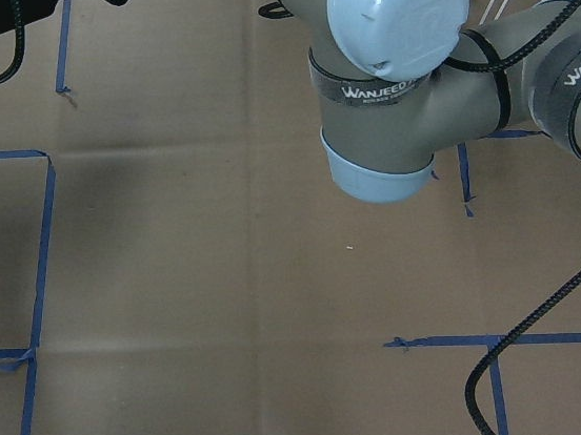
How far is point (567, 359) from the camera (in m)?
0.77
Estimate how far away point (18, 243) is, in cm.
84.6
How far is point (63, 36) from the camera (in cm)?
96.4
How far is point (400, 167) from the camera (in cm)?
49.9
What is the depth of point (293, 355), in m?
0.78
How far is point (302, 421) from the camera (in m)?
0.75
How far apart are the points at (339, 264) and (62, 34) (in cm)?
46.7
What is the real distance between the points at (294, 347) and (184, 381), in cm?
12.1
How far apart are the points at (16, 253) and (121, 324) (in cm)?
15.0
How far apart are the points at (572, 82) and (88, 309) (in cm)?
56.2
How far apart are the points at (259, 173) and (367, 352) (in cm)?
23.6
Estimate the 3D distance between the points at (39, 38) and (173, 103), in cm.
20.8
